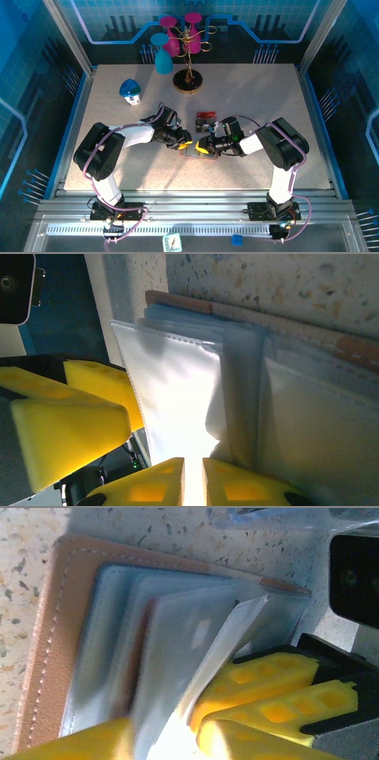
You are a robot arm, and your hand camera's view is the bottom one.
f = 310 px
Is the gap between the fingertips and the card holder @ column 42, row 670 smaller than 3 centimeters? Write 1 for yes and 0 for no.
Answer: 0
